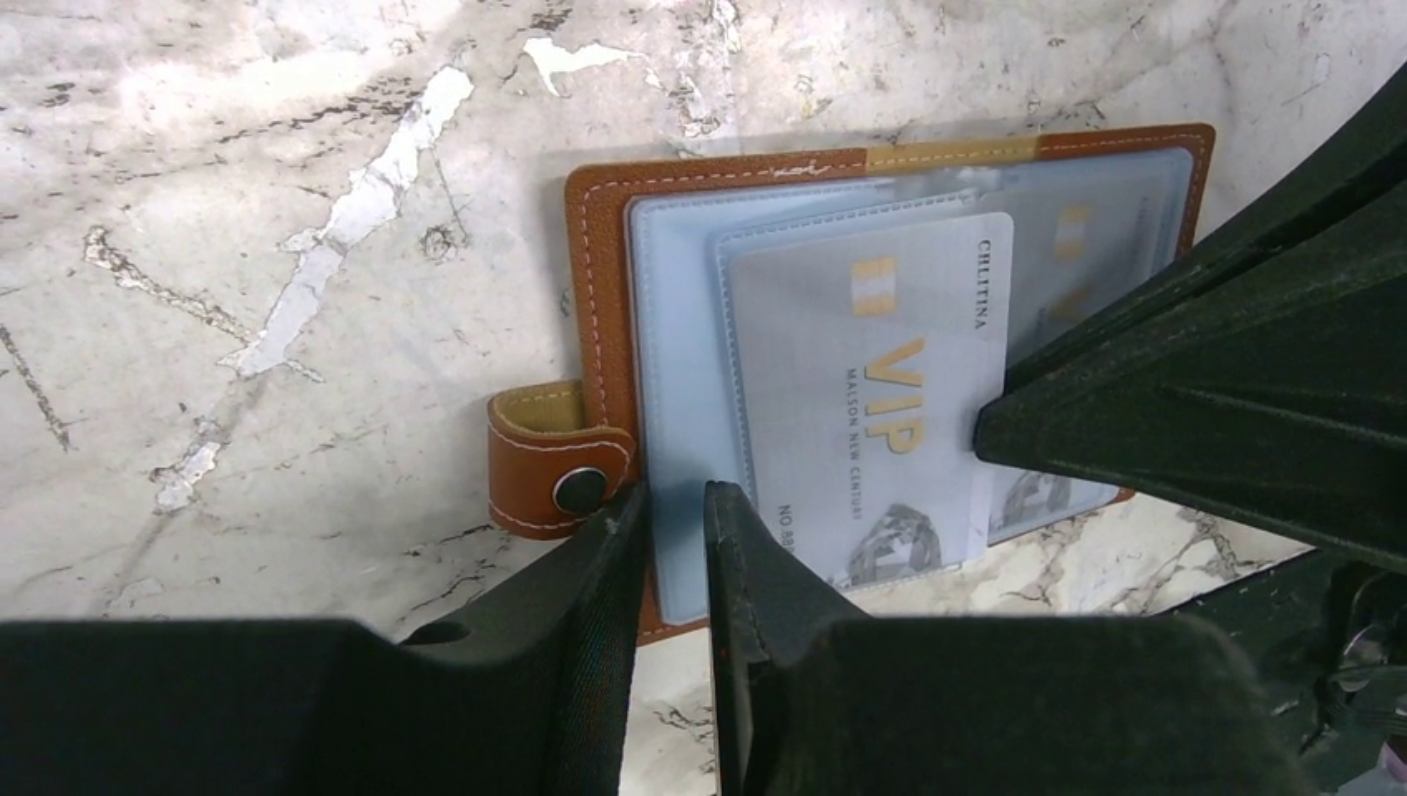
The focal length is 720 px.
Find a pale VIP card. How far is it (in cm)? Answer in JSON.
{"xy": [866, 310], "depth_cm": 13.9}
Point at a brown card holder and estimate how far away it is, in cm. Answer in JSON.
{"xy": [564, 423], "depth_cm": 14.0}
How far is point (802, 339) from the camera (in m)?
0.140
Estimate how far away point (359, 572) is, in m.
0.138
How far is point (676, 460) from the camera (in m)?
0.144
